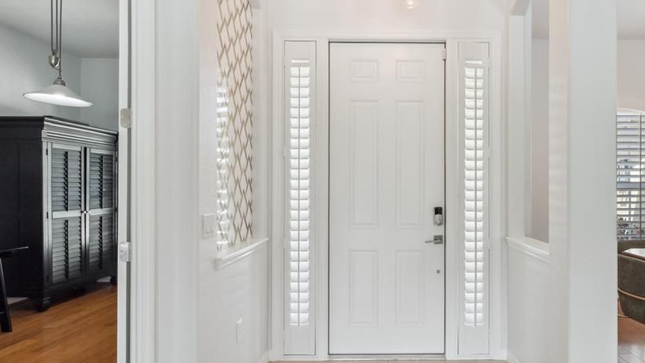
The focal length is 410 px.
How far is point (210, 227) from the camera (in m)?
1.97
